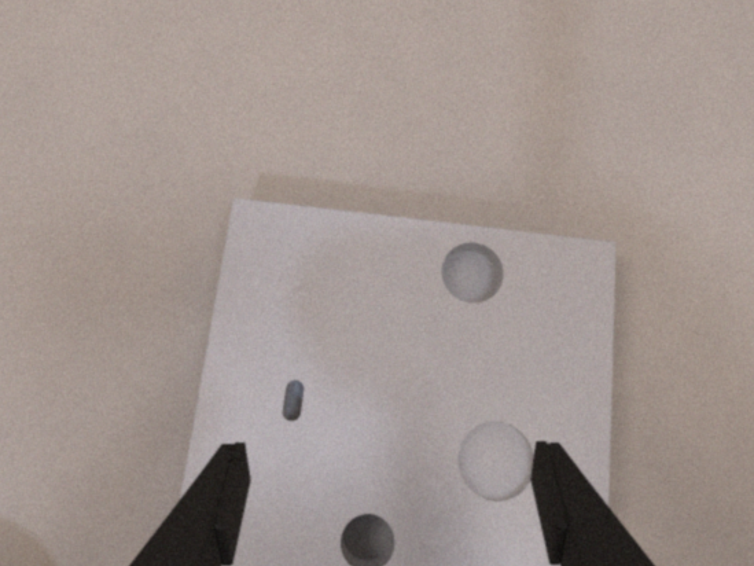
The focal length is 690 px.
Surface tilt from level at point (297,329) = 0 degrees
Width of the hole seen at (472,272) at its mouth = 2 cm
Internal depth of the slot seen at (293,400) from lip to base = 1 cm
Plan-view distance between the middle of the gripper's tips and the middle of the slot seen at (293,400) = 3 cm
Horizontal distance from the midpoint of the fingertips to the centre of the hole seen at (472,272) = 6 cm
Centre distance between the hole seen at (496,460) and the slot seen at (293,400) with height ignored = 6 cm
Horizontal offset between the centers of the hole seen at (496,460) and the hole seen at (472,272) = 6 cm
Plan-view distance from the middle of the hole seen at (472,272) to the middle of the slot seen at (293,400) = 7 cm
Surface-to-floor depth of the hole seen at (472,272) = 1 cm
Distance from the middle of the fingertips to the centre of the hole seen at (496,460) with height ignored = 4 cm
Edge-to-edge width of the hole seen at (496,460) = 2 cm
